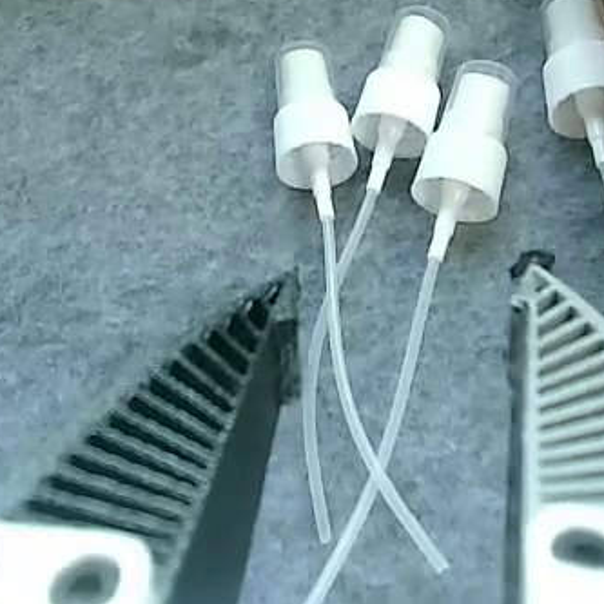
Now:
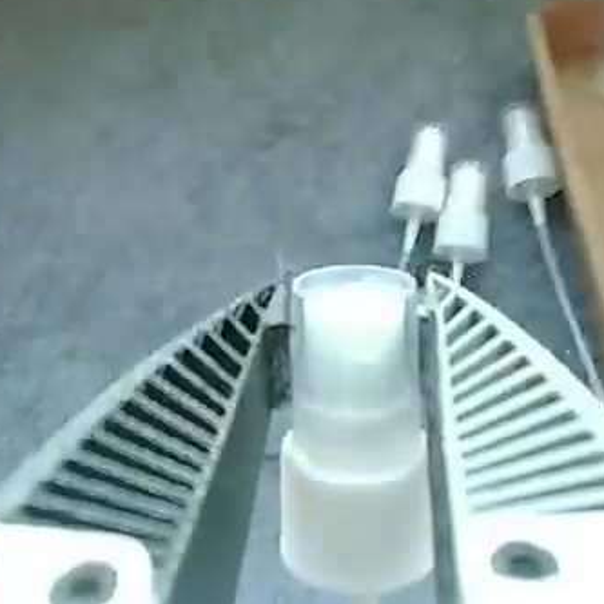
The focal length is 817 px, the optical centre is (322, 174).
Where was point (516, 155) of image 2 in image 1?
[563, 58]
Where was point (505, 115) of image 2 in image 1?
[547, 7]
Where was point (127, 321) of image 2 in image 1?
out of view
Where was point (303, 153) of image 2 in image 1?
[243, 69]
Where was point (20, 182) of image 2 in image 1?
out of view
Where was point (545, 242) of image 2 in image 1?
out of view
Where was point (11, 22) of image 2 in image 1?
out of view
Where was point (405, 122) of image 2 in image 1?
[394, 27]
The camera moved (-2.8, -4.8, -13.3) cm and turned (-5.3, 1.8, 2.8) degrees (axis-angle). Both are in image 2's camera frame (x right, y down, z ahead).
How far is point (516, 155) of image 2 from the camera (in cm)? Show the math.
Match in image 1: (563, 58)
Lens distortion: small
With the camera's turn undone = (563, 58) rotated by (5.3, -1.8, -2.8) degrees = (532, -30)
Disparity in y = -30 - 155 = -185 px
Pixels from centre = -30 - 174 = -204 px
Depth = (focal length · move down - pixels from centre · move ahead) / disparity = (817 · (-4.8) - (-204) · (-13.3)) / (-185) = (-3921.6 - 2713.2) / (-185) = -6634.8 / (-185) = 35.9 cm
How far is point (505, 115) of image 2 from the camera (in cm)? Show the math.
Match in image 1: (547, 7)
Lens distortion: small
With the camera's turn undone = (547, 7) rotated by (5.3, -1.8, -2.8) degrees = (514, -82)
Disparity in y = -82 - 115 = -197 px
Pixels from centre = -82 - 174 = -256 px
Depth = (focal length · move down - pixels from centre · move ahead) / disparity = (817 · (-4.8) - (-256) · (-13.3)) / (-197) = (-3921.6 - 3404.8) / (-197) = -7326.4 / (-197) = 37.2 cm
